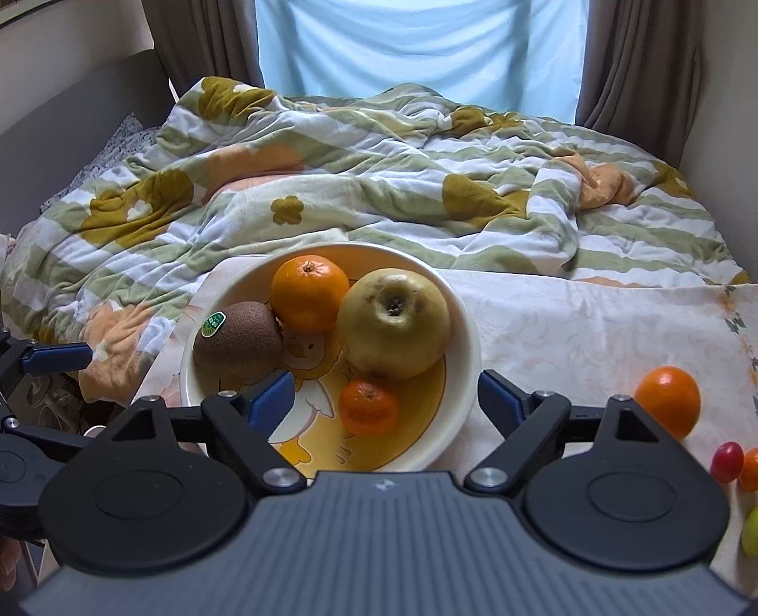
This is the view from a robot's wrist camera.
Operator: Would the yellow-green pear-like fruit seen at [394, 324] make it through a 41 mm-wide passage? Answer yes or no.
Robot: no
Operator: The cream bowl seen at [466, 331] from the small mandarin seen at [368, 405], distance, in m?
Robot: About 0.077 m.
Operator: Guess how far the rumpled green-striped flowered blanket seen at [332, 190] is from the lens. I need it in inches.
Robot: The depth is 25.6 in.
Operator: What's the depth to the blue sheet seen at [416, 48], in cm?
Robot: Its depth is about 111.0 cm.
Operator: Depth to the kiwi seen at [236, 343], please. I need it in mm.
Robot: It's roughly 203 mm from the lens.
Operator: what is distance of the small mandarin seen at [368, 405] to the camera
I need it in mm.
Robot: Estimated at 188 mm.
